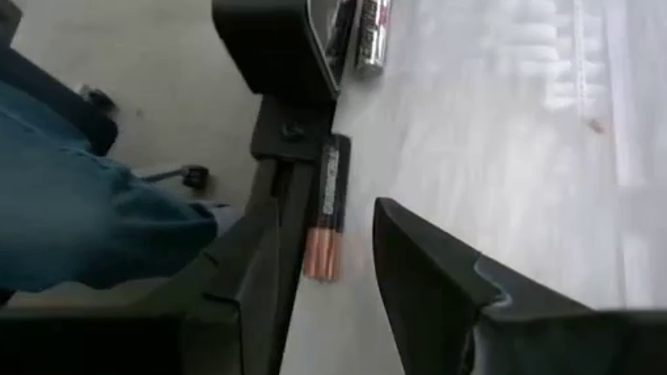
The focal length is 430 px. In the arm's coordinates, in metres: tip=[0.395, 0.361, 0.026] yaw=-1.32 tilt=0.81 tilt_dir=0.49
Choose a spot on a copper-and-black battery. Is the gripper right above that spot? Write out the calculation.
Copper-and-black battery: pixel (328, 207)
Going straight down, the gripper lands at: (340, 232)
Gap right in the image: about -0.003 m
Gap up in the image: about 0.008 m
Image right, in the arm's axes = (cos(yaw), sin(yaw)) = (cos(-1.32), sin(-1.32)) = (0.248, -0.969)
Image up, in the arm's axes = (-sin(yaw), cos(yaw)) = (0.969, 0.248)
Move = gap right * image right + gap up * image up = -0.003 * (0.248, -0.969) + 0.008 * (0.969, 0.248) = (0.007, 0.005) m
New position = tip + move = (0.395, 0.361) + (0.007, 0.005) = (0.402, 0.366) m
Length of the move = sqrt(0.007^2 + 0.005^2) = 0.009 m
Lined up (within 0.02 m)? 0.009 < 0.02, so yes
